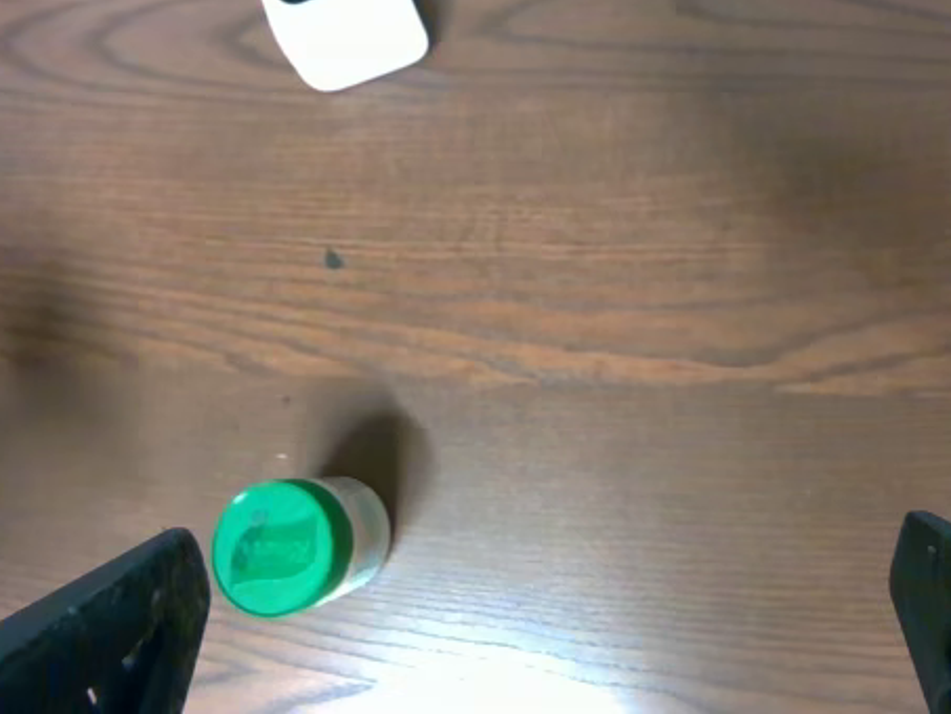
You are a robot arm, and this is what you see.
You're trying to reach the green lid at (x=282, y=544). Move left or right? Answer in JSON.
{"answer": "left"}
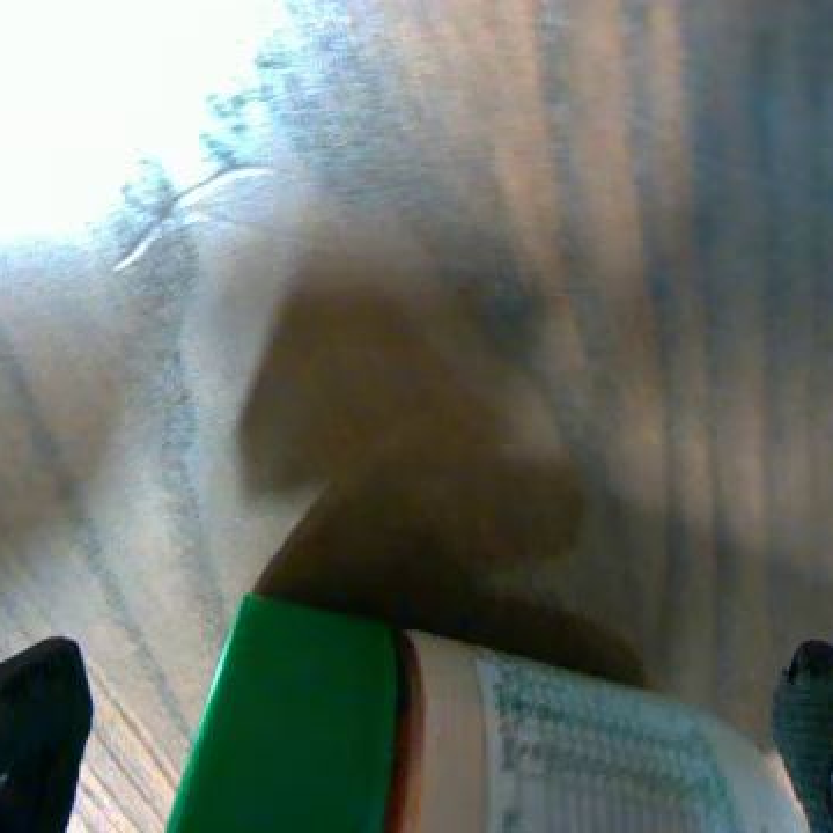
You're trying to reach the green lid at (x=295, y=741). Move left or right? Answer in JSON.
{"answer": "left"}
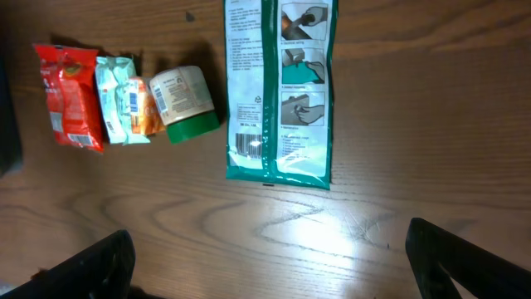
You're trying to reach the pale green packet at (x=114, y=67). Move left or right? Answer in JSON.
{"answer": "left"}
